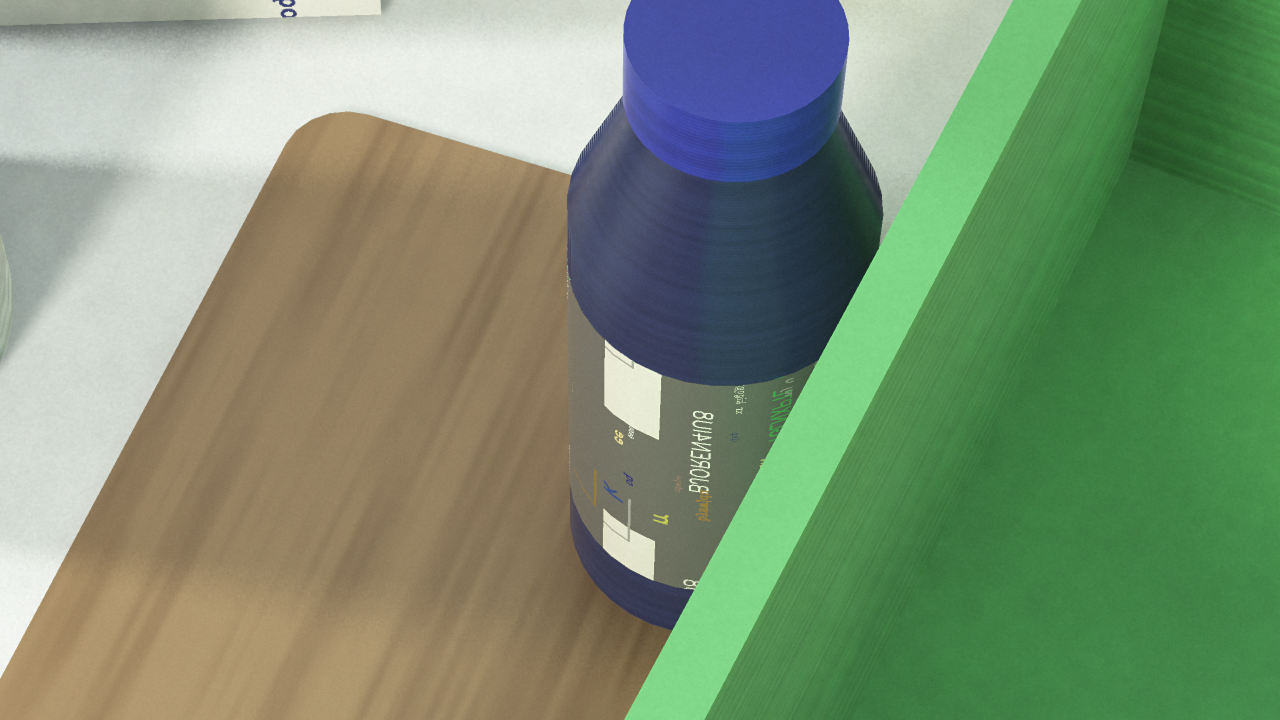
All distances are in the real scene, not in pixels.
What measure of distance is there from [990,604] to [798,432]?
130 mm

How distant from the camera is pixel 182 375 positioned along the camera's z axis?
51.7cm

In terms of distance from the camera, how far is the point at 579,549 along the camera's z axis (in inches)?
19.52

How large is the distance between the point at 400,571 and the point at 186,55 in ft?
0.39

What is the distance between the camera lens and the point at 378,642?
19.26 inches

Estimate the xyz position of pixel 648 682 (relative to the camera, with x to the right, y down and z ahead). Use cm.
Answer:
(0.1, 3.8, 35.2)

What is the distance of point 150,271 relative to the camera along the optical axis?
530 millimetres

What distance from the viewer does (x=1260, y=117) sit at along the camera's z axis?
1.697 feet

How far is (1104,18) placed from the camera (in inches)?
17.28

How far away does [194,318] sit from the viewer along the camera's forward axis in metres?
0.52

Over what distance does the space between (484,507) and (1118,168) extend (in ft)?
0.42

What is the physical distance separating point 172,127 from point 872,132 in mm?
128

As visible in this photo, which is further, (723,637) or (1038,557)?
(1038,557)

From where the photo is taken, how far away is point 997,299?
0.45 metres

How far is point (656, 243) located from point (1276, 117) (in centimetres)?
15.2

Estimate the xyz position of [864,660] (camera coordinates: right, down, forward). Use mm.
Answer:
(35, 47, 466)

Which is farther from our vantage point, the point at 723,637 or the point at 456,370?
the point at 456,370

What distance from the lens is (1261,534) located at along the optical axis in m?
0.50

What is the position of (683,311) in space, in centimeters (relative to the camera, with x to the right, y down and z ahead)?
(0.6, -0.7, 41.5)

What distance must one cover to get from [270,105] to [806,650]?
192 millimetres
